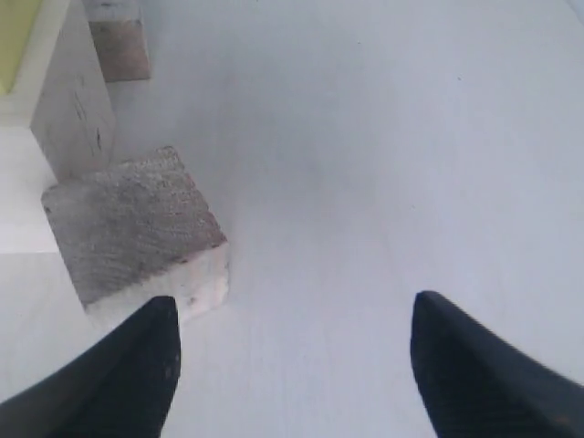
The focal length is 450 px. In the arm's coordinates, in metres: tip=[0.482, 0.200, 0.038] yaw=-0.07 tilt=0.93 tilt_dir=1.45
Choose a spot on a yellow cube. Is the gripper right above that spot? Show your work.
Yellow cube: at (15, 36)
Where the gripper would land: (278, 381)
Offset right in the image ≈ -0.094 m
Offset up in the image ≈ 0.089 m
Image right, in the arm's axes = (cos(yaw), sin(yaw)) = (cos(-0.07), sin(-0.07)) = (0.998, -0.070)
Image up, in the arm's axes = (-sin(yaw), cos(yaw)) = (0.070, 0.998)
Move = offset right × image right + offset up × image up = -0.094 × (0.998, -0.070) + 0.089 × (0.070, 0.998) = (-0.088, 0.095) m
New position = tip + move = (0.482, 0.200) + (-0.088, 0.095) = (0.394, 0.295) m
Length of the move = √((-0.088)² + 0.095²) = 0.129 m
Lined up (within 0.02 m)? 0.129 ≥ 0.02, so no
